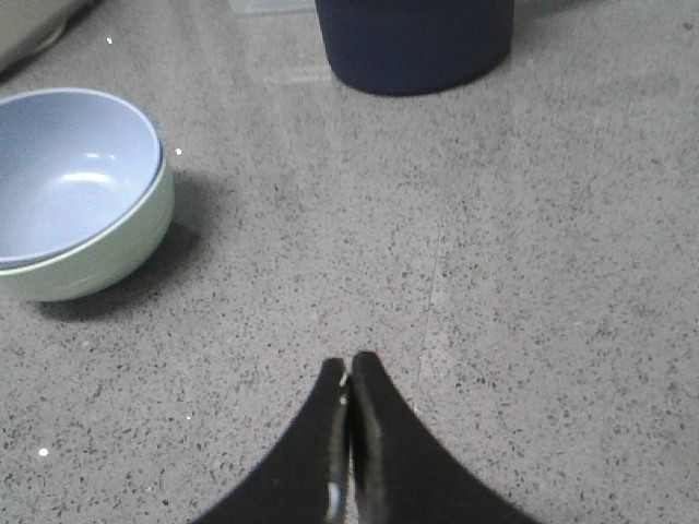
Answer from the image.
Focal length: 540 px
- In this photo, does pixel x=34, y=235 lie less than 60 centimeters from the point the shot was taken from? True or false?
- true
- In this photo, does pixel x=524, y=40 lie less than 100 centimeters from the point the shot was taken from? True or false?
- true
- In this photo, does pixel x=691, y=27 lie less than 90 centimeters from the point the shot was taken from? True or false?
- true
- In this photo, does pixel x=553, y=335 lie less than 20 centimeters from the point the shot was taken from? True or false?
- false
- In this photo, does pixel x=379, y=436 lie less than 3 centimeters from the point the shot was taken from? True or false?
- false
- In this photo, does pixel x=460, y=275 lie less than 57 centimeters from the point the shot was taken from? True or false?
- true
